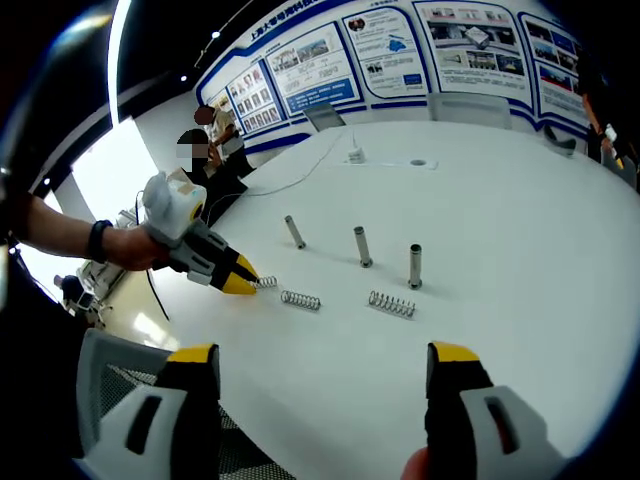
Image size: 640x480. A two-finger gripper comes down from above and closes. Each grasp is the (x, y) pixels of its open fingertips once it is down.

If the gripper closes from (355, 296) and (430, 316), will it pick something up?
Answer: Yes

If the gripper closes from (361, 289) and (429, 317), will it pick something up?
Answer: Yes

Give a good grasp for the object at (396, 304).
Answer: [[358, 293], [429, 314]]

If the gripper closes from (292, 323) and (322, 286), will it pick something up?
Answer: Yes

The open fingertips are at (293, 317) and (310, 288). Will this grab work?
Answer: Yes

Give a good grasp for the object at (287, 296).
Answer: [[294, 313], [306, 290]]

